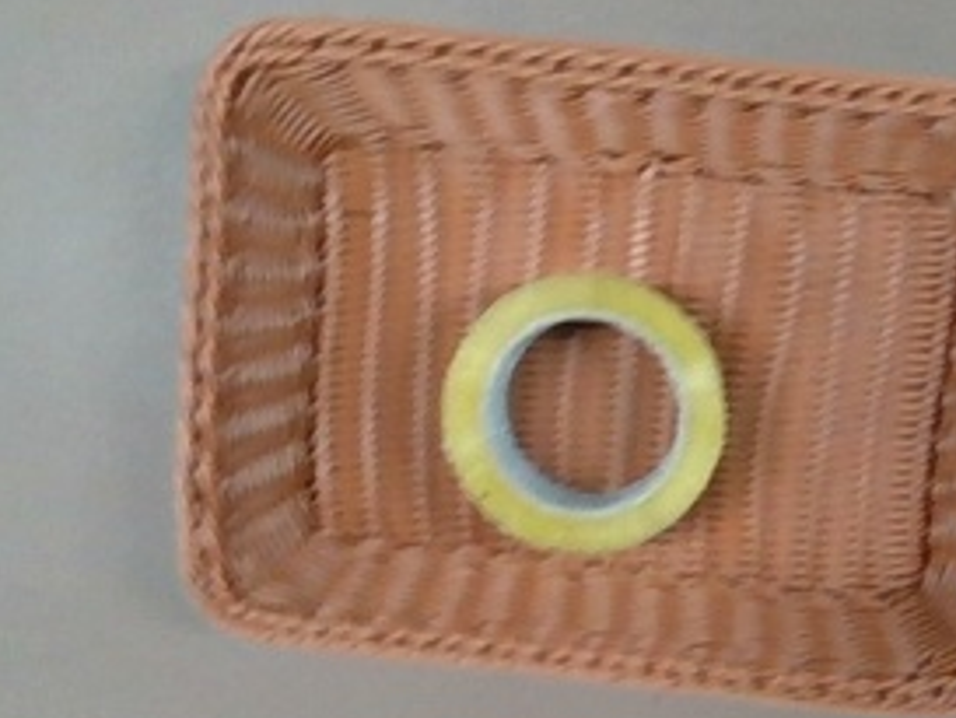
Could a parallel gripper set to 8 cm close around the tape located at (583, 415)? Write 1 for yes and 0 for no. Answer: 0
